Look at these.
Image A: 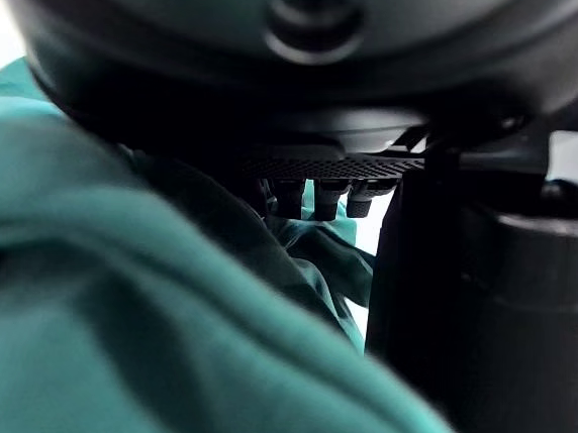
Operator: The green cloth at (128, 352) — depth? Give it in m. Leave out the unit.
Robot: 0.046
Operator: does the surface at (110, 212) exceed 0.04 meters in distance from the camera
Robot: yep
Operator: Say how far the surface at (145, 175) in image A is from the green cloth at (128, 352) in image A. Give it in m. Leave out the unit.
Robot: 0.047
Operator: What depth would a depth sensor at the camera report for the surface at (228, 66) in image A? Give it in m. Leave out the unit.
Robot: 0.048
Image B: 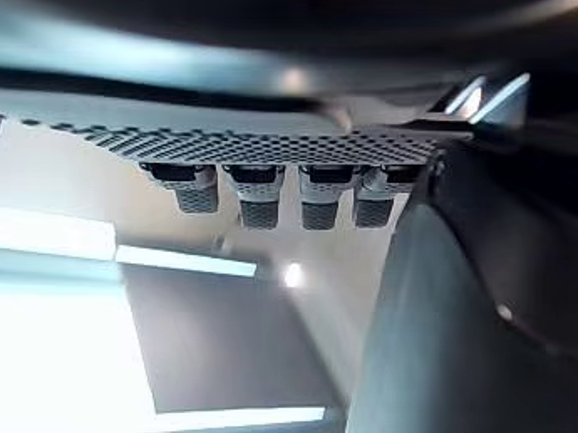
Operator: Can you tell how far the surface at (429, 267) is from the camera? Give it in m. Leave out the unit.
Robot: 0.062
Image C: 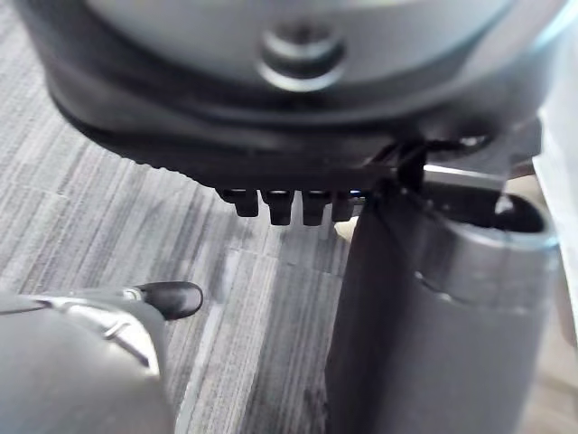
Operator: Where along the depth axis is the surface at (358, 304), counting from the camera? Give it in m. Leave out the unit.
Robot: 0.062
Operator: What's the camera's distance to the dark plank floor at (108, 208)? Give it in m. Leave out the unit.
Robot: 0.569
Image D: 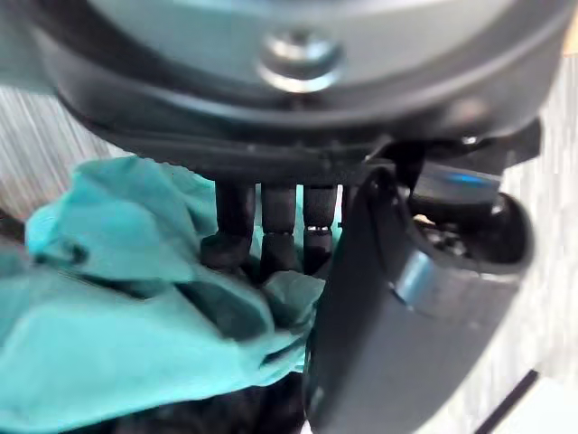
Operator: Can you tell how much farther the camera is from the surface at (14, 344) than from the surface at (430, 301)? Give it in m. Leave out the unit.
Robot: 0.033
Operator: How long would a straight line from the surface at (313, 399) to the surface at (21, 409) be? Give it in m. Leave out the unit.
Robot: 0.092
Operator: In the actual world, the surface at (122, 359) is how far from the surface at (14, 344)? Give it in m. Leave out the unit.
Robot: 0.031
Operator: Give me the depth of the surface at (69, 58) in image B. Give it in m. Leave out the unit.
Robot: 0.050
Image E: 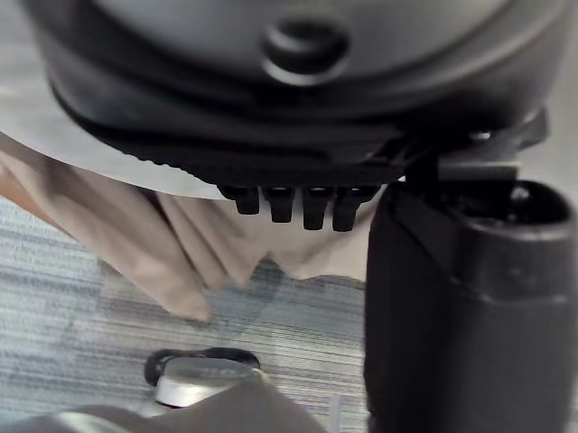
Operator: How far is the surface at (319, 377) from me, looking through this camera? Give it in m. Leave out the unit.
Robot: 0.631
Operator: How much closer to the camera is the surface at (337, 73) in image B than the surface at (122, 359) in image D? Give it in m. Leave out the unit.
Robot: 0.036
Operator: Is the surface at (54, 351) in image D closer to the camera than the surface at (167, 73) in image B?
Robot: nope
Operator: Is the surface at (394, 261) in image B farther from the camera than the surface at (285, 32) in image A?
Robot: yep
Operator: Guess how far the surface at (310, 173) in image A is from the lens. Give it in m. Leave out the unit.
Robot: 0.090
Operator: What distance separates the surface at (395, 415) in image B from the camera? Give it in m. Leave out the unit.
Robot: 0.065
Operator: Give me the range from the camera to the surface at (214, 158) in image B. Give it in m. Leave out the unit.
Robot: 0.097
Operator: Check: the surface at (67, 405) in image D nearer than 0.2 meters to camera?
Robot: yep
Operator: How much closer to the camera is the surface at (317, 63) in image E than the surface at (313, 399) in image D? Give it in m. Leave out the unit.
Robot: 0.037
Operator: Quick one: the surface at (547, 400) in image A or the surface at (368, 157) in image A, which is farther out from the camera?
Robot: surface at (368, 157) in image A
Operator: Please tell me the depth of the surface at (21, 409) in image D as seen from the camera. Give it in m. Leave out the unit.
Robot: 0.081
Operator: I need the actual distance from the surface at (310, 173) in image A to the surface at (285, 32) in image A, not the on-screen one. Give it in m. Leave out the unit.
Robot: 0.048
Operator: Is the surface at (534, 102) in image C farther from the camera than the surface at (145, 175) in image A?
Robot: nope
